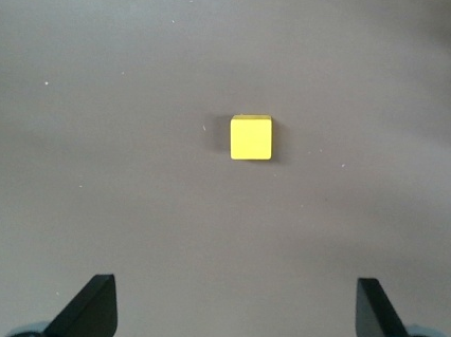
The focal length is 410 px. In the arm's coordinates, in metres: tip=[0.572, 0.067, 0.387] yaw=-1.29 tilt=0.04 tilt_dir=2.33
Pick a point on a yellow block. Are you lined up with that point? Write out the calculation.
Yellow block: at (251, 138)
Going straight down, the gripper lands at: (266, 149)
Error right in the picture ~ -0.019 m
Error up in the picture ~ 0.014 m
Picture right, in the arm's axes = (cos(yaw), sin(yaw)) = (cos(-1.29), sin(-1.29)) = (0.277, -0.961)
Picture up, in the arm's axes = (-sin(yaw), cos(yaw)) = (0.961, 0.277)
Move = error right * picture right + error up * picture up = -0.019 * (0.277, -0.961) + 0.014 * (0.961, 0.277) = (0.008, 0.022) m
New position = tip + move = (0.572, 0.067) + (0.008, 0.022) = (0.580, 0.089) m
Length of the move = sqrt(0.008**2 + 0.022**2) = 0.023 m
Lined up (within 0.02 m)? 0.023 >= 0.02, so no
